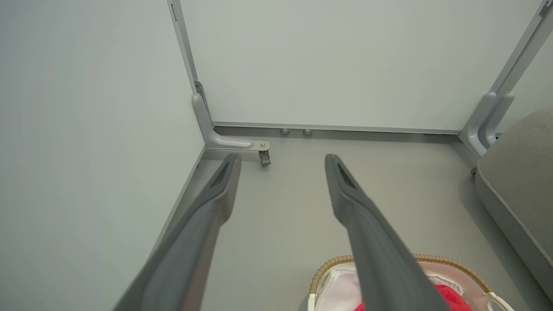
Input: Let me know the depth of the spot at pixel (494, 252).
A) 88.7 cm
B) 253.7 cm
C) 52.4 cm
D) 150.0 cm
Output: C) 52.4 cm
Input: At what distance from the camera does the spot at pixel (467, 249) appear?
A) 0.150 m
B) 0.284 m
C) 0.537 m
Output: C) 0.537 m
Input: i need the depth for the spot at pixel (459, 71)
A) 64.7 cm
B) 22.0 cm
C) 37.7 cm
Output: A) 64.7 cm
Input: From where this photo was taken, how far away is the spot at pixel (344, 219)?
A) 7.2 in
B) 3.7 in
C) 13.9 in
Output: B) 3.7 in
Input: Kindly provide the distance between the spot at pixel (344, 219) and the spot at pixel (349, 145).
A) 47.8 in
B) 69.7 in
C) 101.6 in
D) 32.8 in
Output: D) 32.8 in
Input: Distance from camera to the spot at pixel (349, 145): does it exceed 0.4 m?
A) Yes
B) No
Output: A) Yes
